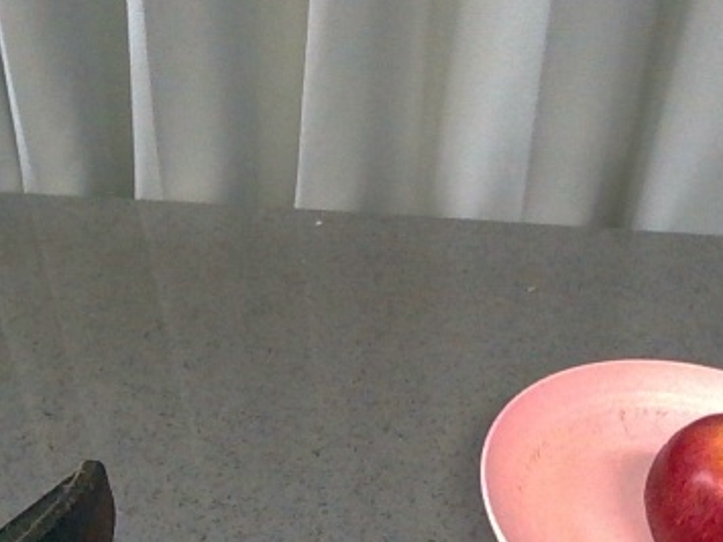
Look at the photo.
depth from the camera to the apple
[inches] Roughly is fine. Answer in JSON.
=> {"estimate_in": 14}
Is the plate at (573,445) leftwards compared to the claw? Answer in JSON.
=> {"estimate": false}
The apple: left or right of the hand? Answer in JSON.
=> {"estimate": "right"}
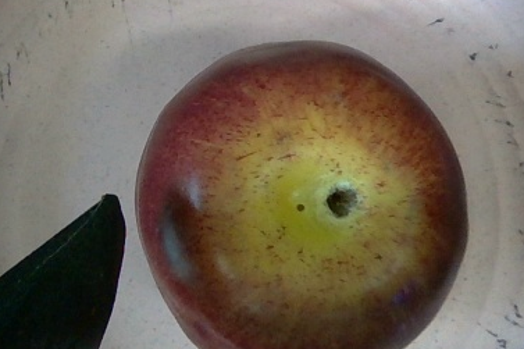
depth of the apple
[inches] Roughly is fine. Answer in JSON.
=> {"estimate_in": 4}
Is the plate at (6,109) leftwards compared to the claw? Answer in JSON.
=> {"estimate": true}
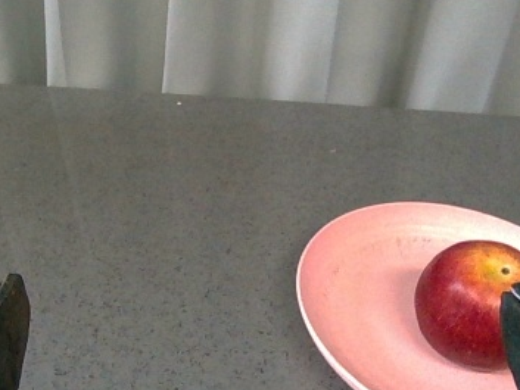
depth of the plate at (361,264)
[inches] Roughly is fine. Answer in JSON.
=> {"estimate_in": 18}
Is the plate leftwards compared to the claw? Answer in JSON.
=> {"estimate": false}
